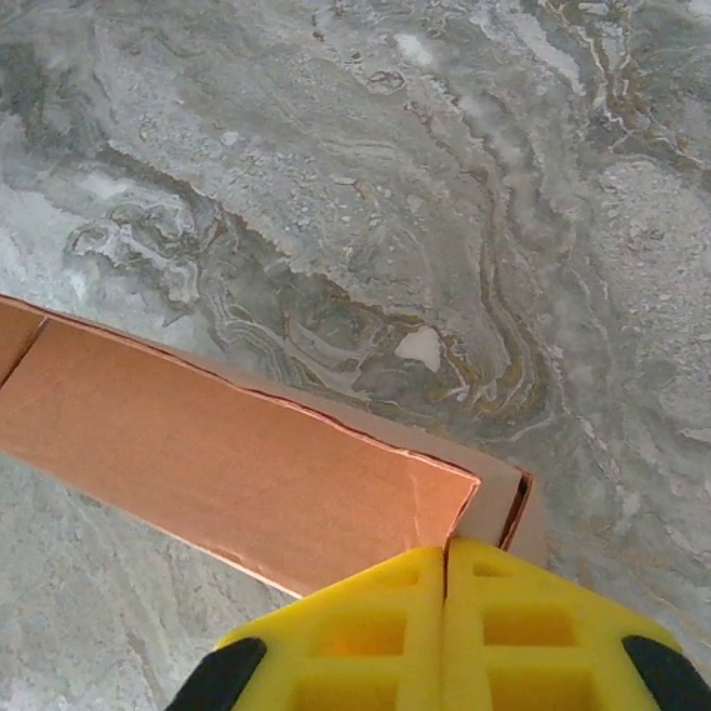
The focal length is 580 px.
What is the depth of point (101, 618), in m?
0.240
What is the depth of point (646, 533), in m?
0.204
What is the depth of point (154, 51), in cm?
37.2
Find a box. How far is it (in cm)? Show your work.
Pixel: (294, 485)
Edges: (210, 551), (266, 380)
Apparent span = sqrt((266 - 210)^2 + (551 - 380)^2) = 180 px
Physical span ≈ 4.2 cm
Distance = focal length * physical span / apparent span = 580 * 4.2 / 180 = 13.5 cm
